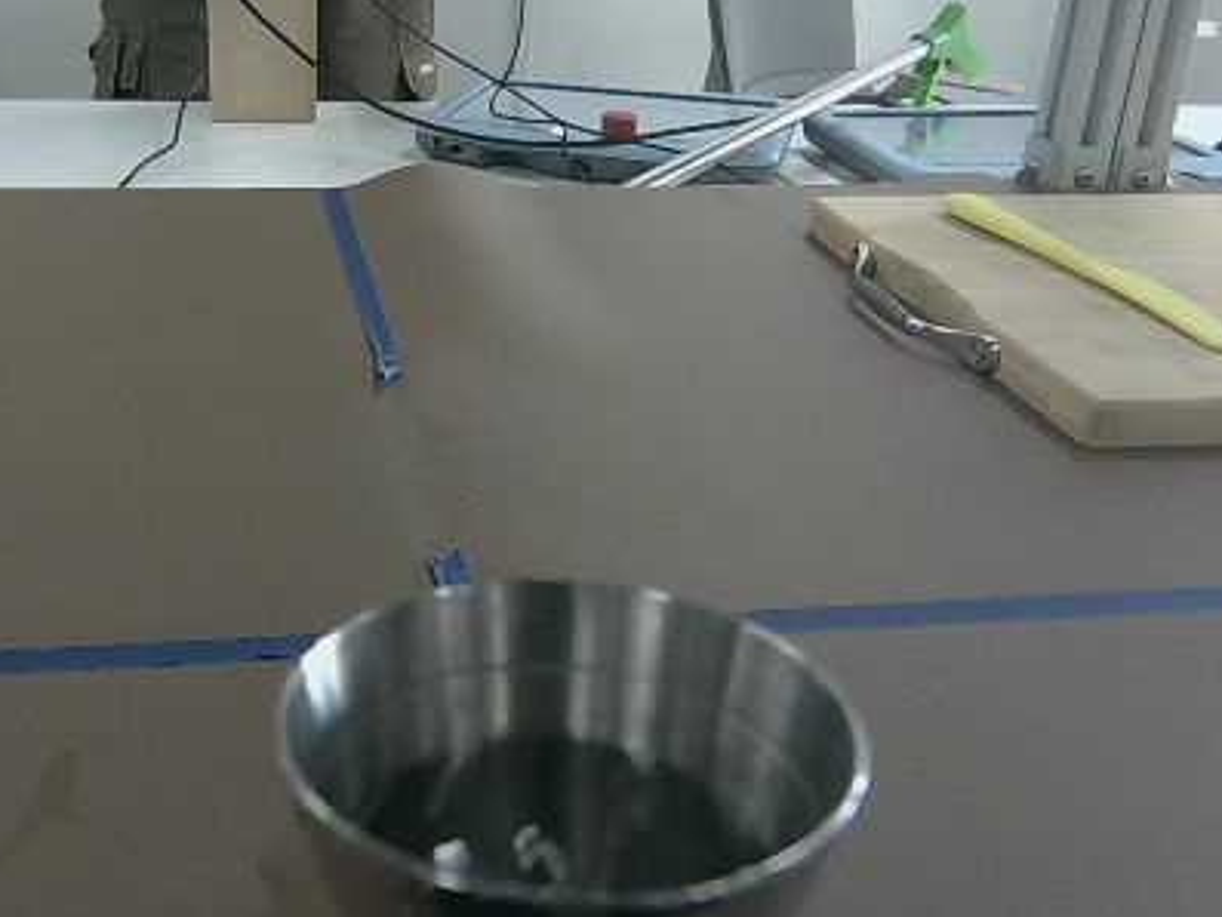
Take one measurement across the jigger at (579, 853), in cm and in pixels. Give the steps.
Real span ~ 6.5 cm
Edge pixels: (318, 853), (823, 853)
Span in pixels = 823 - 318 = 505 px
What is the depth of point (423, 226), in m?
0.650
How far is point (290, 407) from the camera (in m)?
0.461
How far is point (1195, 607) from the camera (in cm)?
36.6
